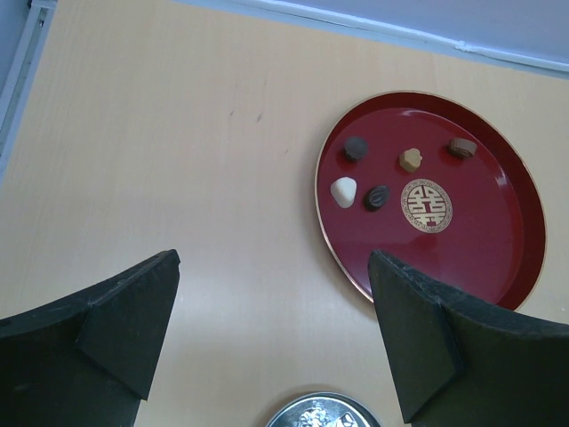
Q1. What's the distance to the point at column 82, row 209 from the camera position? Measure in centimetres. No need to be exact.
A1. 34 cm

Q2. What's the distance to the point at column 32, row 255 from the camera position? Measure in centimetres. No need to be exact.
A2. 32 cm

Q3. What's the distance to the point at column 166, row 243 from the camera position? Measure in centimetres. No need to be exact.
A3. 35 cm

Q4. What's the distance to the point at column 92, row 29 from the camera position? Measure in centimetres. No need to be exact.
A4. 41 cm

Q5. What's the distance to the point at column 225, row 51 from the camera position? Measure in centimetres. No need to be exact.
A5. 44 cm

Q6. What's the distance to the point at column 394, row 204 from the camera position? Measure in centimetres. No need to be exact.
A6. 42 cm

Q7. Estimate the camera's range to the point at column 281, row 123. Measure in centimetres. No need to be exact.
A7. 42 cm

